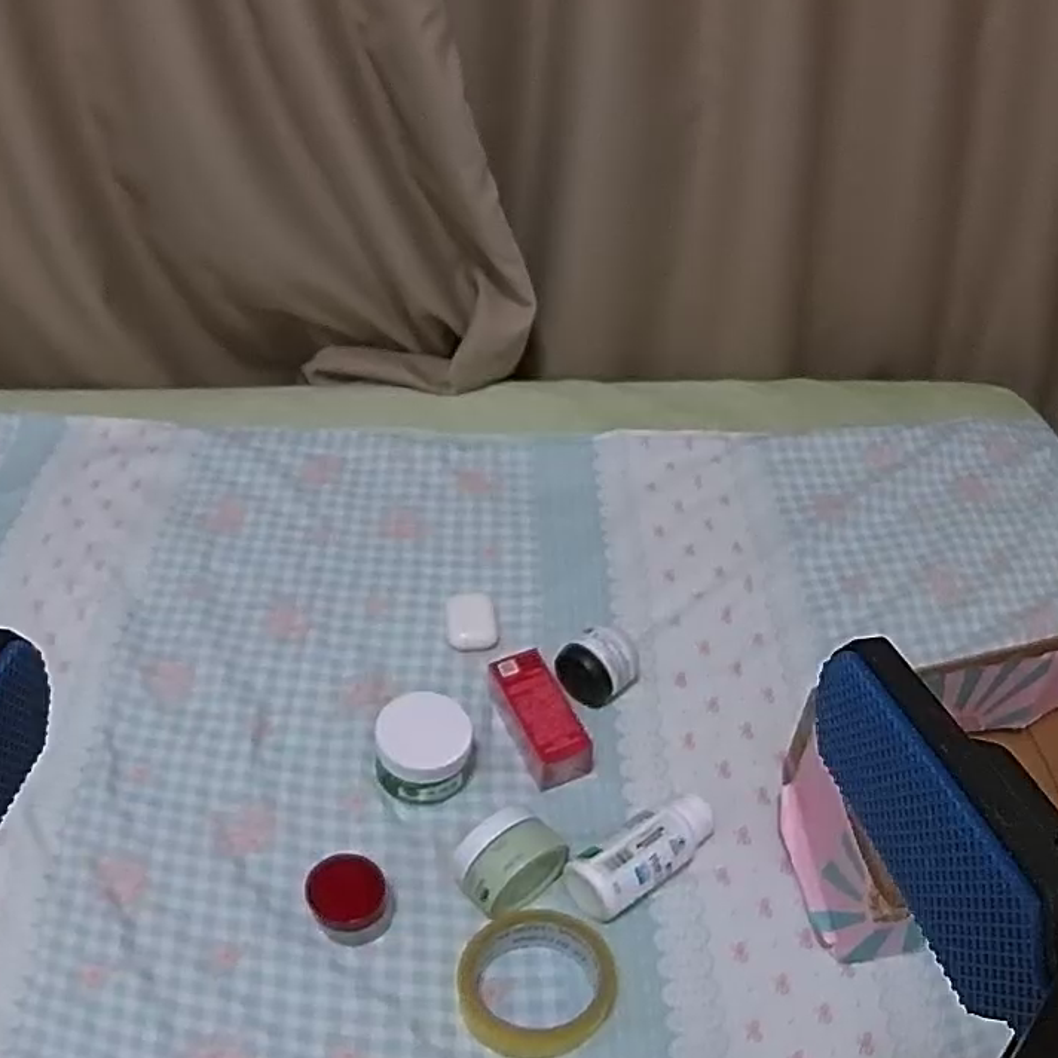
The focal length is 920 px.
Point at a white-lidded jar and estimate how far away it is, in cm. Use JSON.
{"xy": [425, 742], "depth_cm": 65.8}
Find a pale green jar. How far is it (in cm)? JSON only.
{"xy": [514, 858], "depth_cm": 55.3}
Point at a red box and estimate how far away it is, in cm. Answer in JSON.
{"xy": [541, 718], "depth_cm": 68.1}
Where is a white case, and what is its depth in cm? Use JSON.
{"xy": [467, 621], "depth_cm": 81.4}
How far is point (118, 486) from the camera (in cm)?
102.2
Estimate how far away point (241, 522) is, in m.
0.966
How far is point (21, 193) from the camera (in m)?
0.955
